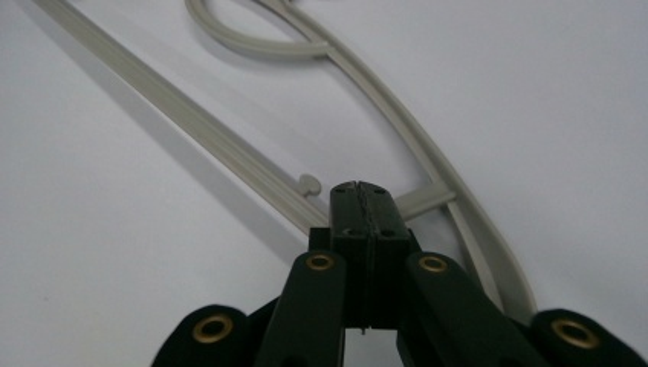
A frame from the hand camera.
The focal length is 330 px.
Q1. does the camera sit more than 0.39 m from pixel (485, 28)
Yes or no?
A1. No.

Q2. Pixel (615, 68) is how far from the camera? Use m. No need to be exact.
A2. 0.17

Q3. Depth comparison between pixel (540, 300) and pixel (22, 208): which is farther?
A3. pixel (22, 208)

